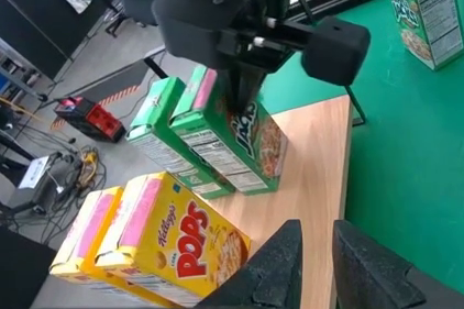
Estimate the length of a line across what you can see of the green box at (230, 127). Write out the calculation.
Physical span ≈ 12.6 cm
Endpoints: (187, 88), (280, 172)
Apparent span = √((280 - 187)² + (172 - 88)²) = 125 px
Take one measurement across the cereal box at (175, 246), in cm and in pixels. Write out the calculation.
Physical span ≈ 7.7 cm
Endpoints: (156, 291), (197, 198)
Apparent span = √((197 - 156)² + (291 - 198)²) = 102 px
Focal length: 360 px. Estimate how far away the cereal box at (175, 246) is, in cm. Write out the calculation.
Depth = focal length · physical span / apparent span = 360 · 7.7 / 102 = 27.2 cm
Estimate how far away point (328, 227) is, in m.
0.316
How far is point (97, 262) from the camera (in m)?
0.245
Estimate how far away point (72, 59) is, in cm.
506.1
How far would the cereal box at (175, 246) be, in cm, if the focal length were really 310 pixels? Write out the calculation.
Depth = focal length · physical span / apparent span = 310 · 7.7 / 102 = 23.4 cm
